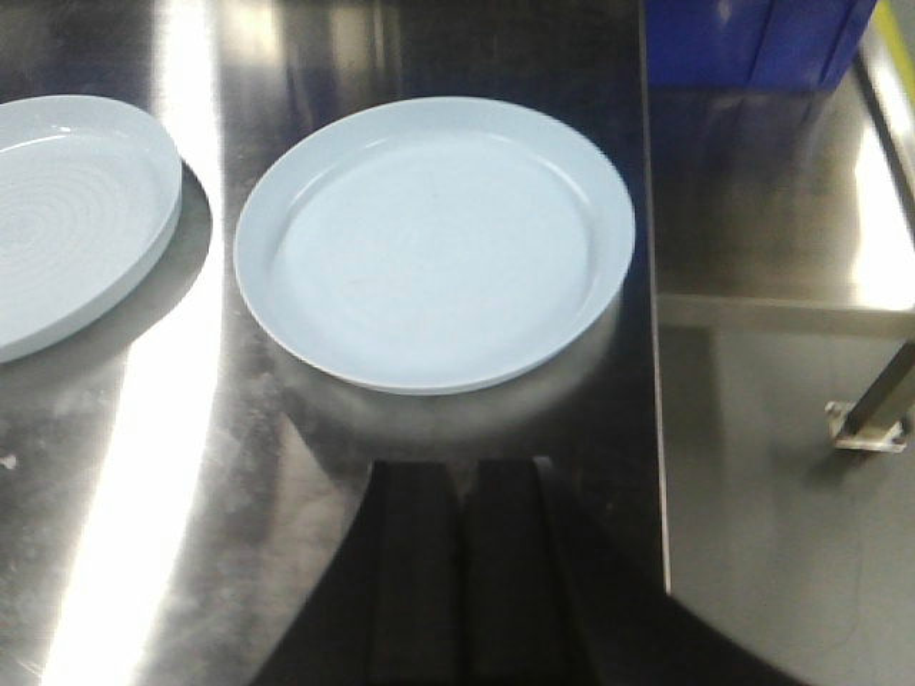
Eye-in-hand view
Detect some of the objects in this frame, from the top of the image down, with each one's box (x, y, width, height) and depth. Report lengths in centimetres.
1. blue plastic bin: [646, 0, 230, 90], 98.1 cm
2. metal table: [0, 0, 663, 686], 28.2 cm
3. metal table: [651, 29, 264, 657], 85.1 cm
4. white plate: [0, 96, 182, 266], 39.0 cm
5. white plate: [234, 97, 401, 297], 34.6 cm

